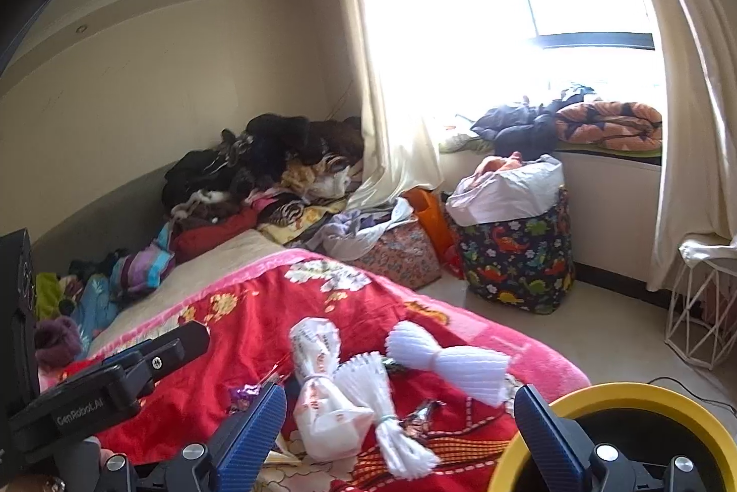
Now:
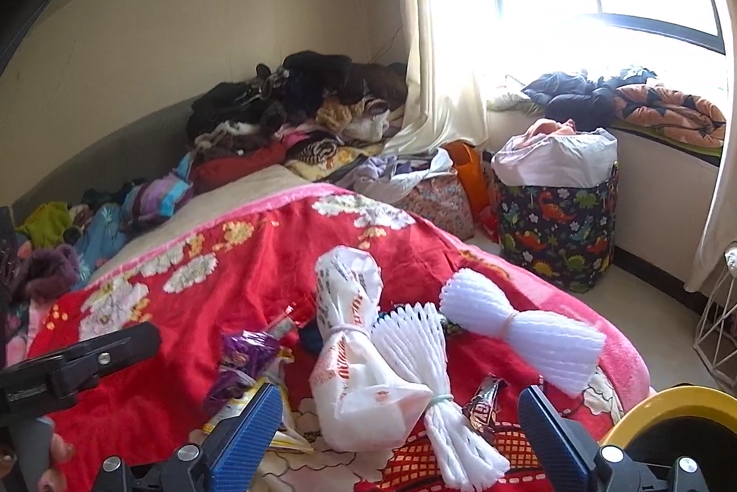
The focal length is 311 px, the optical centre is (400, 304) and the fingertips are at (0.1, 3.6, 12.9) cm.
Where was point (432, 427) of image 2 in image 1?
[380, 437]
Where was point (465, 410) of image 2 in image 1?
[402, 424]
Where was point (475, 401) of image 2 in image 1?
[411, 417]
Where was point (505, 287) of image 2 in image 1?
[437, 331]
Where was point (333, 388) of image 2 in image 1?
[308, 416]
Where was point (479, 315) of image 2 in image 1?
[413, 356]
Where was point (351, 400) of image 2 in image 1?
[320, 422]
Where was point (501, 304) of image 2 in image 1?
[428, 345]
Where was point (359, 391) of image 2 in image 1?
[324, 416]
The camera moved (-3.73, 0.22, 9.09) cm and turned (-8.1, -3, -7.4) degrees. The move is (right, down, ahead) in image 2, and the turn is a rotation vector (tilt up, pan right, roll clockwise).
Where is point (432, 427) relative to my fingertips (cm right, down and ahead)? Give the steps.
Match in image 1: (380, 437)
Lens distortion: too large to triangulate
Estimated depth ≈ 18.0 cm
Right of the camera ≈ 2.0 cm
Down from the camera ≈ 7.6 cm
From the fingertips = (right, down, depth) - fingertips = (2.0, 7.6, 18.0) - (0.1, 3.6, 12.9) = (1.9, 4.0, 5.1) cm
Between the fingers? no
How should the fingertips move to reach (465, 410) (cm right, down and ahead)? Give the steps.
Match in image 1: (402, 424)
Lens distortion: too large to triangulate
Estimated depth ≈ 18.8 cm
Right of the camera ≈ 4.2 cm
Down from the camera ≈ 6.8 cm
From the fingertips = (right, down, depth) - fingertips = (4.2, 6.8, 18.8) - (0.1, 3.6, 12.9) = (4.1, 3.2, 5.9) cm
Between the fingers? no
